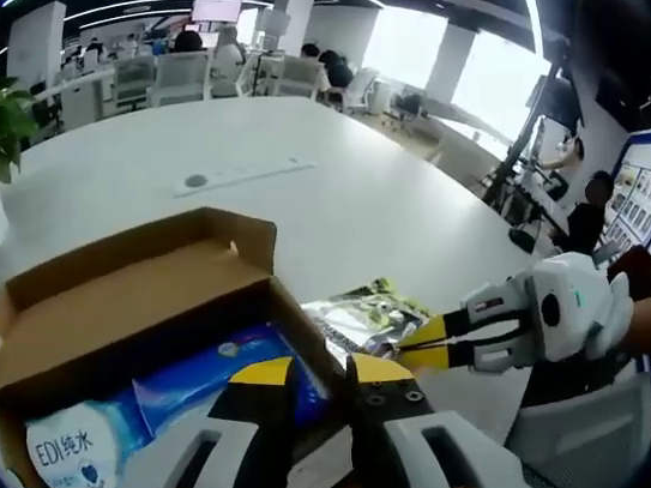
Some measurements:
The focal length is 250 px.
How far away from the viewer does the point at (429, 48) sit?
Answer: approx. 345.2 cm
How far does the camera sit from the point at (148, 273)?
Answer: approx. 20.1 cm
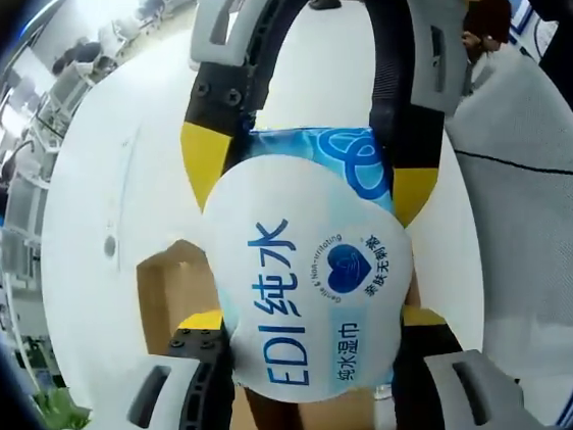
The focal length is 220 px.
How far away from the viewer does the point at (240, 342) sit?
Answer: approx. 7.7 cm
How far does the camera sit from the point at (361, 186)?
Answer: approx. 7.7 cm
